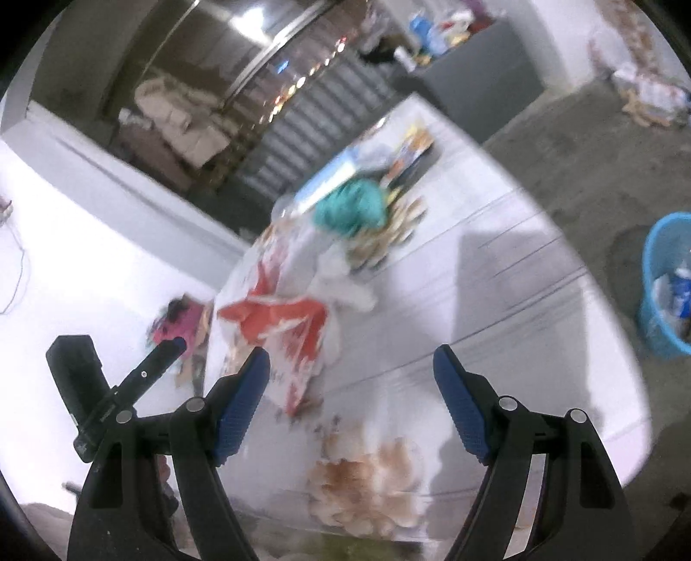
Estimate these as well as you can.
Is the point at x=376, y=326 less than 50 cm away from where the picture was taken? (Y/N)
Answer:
Y
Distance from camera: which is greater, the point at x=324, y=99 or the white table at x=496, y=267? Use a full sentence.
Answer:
Between the point at x=324, y=99 and the white table at x=496, y=267, the more distant from the lens is the point at x=324, y=99.
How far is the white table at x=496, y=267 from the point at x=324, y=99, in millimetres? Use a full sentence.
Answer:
A string stretched from the white table at x=496, y=267 to the point at x=324, y=99 would measure 2344 mm.
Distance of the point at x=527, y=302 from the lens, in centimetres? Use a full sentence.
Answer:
From the lens, the point at x=527, y=302 is about 12.2 cm away.
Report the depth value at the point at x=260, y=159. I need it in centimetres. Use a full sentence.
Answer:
The distance between the lens and the point at x=260, y=159 is 218.7 cm.
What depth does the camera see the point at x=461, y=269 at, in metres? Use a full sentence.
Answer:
In camera coordinates, the point at x=461, y=269 has a depth of 0.163 m.
